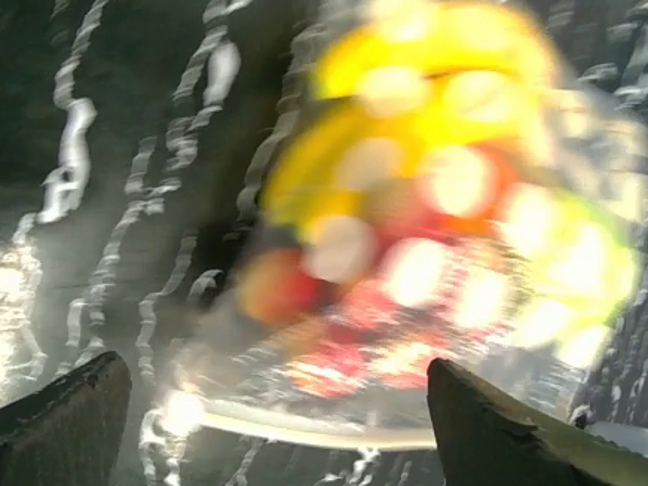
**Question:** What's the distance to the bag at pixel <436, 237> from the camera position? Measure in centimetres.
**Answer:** About 24.5 centimetres from the camera.

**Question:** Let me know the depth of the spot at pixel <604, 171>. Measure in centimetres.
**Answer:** It's roughly 30.2 centimetres from the lens.

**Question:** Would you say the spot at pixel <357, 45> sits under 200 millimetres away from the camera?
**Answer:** no

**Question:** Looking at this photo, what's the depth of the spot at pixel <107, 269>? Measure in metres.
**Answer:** It's 0.259 metres away.

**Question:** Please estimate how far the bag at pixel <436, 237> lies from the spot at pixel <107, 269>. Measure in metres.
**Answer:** Just about 0.147 metres.

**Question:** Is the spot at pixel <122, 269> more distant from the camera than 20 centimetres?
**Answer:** yes

